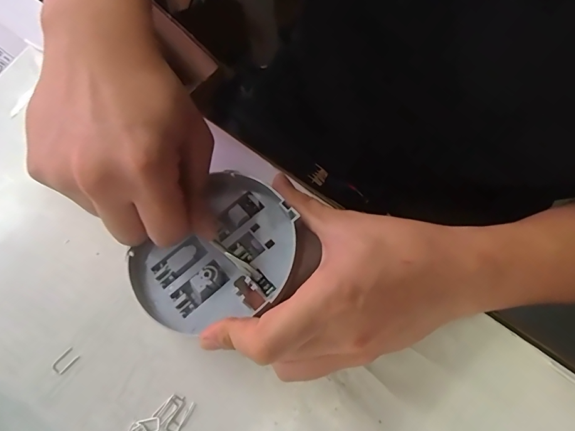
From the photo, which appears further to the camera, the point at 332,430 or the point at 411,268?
the point at 332,430

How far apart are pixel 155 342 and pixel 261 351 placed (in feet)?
0.351

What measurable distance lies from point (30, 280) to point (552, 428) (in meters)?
0.347

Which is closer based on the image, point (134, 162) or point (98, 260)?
point (134, 162)

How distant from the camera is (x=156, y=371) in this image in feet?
0.834

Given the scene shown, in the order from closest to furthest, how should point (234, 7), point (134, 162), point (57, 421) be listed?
point (134, 162) < point (57, 421) < point (234, 7)

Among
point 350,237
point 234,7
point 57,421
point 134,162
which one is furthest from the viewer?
point 234,7

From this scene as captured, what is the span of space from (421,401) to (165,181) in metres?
0.201

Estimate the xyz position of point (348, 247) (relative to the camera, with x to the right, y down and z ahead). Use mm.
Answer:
(34, 17, 213)

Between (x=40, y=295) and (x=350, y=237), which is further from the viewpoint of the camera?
(x=40, y=295)

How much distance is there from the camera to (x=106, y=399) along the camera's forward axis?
0.250 m

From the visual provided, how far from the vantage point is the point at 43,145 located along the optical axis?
0.204 m

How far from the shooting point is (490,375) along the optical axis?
9.47 inches

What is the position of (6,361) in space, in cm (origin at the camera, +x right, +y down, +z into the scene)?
(-17.8, 9.3, 25.8)

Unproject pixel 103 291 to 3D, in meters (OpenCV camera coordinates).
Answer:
(-0.123, 0.051, 0.268)

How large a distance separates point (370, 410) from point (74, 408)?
0.603 feet

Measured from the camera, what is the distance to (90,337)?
0.261 metres

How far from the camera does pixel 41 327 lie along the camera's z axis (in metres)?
0.263

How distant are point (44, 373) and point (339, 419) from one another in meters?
0.189

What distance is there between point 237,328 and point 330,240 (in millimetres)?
72

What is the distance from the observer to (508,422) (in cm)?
23.4

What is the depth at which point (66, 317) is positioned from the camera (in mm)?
265

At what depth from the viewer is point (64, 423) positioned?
24.8 cm
